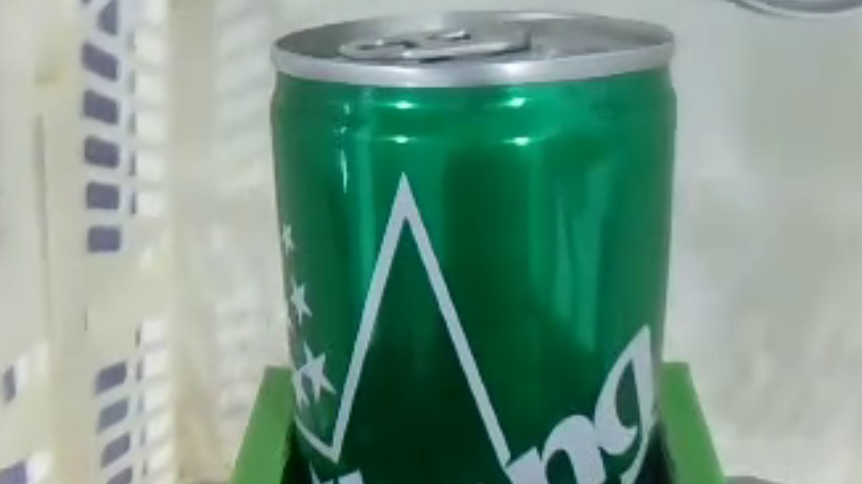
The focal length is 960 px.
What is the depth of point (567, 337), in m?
0.10
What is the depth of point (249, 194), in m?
0.29
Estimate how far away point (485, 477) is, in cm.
10.5
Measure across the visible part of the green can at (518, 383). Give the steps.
Real span: about 4.4 cm
Opposite edges: (294, 383), (654, 383)
Apparent span = 654 - 294 = 360 px
